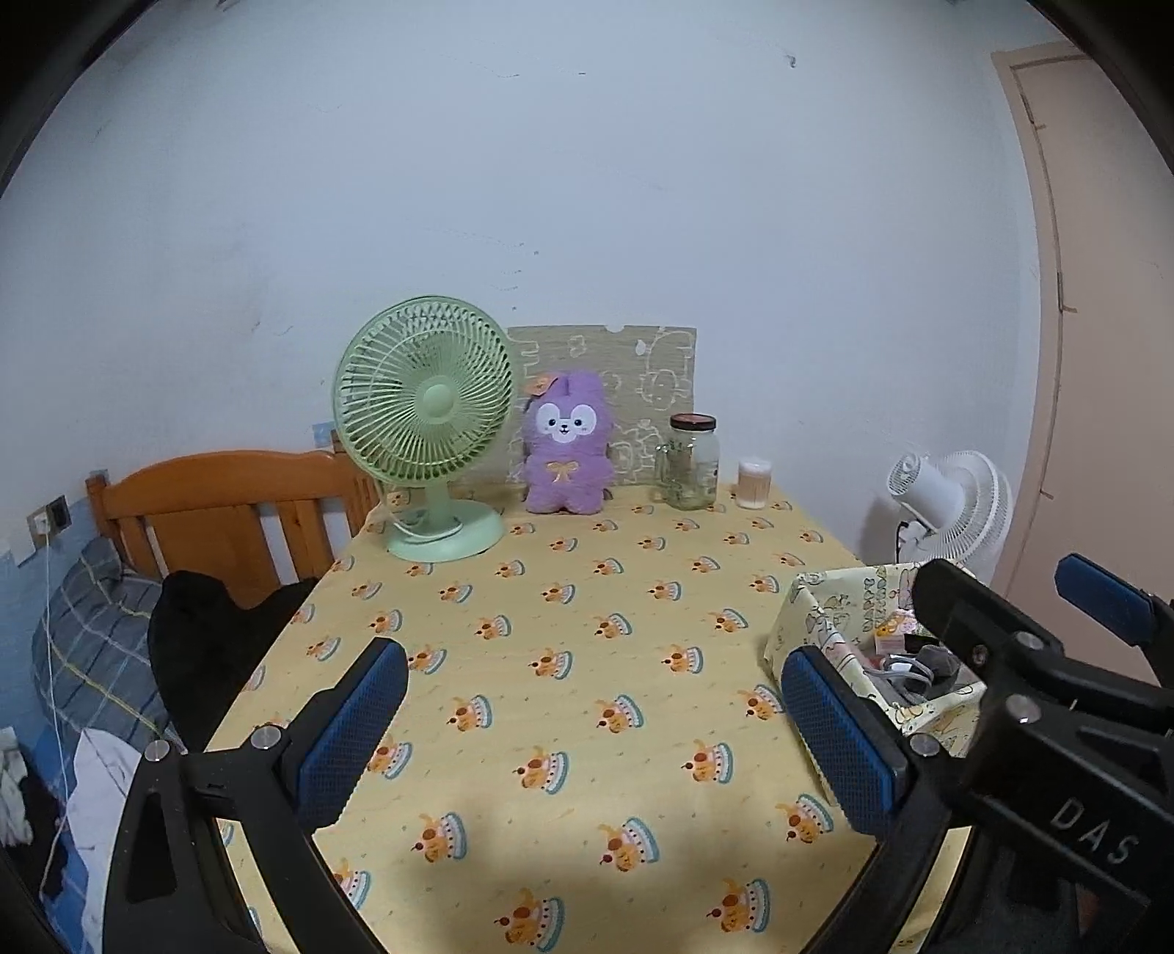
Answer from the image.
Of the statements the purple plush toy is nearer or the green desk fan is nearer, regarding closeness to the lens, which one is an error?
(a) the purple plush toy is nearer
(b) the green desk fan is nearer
a
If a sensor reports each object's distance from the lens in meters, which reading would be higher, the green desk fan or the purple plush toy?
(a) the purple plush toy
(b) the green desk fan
a
